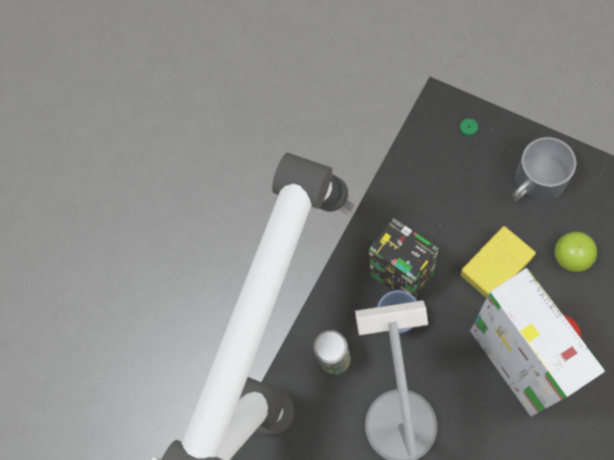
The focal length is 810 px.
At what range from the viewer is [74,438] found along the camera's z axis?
2.300 meters

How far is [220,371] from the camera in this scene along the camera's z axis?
101.5cm

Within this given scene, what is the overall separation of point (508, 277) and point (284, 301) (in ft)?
3.510

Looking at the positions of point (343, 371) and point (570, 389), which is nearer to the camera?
point (570, 389)

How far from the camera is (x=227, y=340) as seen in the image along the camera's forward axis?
3.389 ft

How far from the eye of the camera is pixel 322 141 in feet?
8.246

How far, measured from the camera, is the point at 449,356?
54.88 inches

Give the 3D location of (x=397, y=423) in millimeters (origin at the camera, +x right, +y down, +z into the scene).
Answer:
(151, 322, 1350)

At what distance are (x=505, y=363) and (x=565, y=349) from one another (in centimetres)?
21.2

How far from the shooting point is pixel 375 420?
1355mm

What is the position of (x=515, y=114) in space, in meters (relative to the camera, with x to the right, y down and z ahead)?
(0.392, -0.217, 1.522)

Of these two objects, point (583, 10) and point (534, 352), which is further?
point (583, 10)

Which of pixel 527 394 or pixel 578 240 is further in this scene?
pixel 578 240

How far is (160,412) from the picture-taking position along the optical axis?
229.9cm

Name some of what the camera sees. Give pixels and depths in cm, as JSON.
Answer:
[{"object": "gear", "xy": [468, 127], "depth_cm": 151.2}, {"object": "can", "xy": [332, 352], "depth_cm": 128.0}, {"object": "mug", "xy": [545, 169], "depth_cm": 147.9}, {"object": "box", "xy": [532, 344], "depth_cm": 110.5}]

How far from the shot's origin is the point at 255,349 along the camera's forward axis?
1041 millimetres

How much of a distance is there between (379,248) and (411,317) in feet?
0.845

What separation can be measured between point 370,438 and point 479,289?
316 mm
